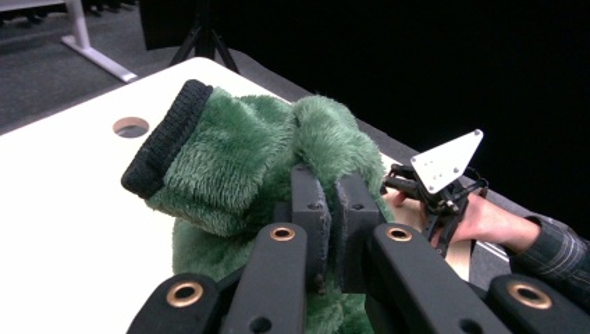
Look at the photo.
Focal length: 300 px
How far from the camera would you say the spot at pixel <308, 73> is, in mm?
1415mm
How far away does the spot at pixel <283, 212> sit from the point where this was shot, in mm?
88mm
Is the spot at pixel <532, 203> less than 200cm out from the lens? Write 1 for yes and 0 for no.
1
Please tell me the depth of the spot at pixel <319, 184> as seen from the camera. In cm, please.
9.2cm
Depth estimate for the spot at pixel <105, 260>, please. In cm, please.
30.5cm
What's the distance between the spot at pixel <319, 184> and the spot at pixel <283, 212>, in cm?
1.4cm
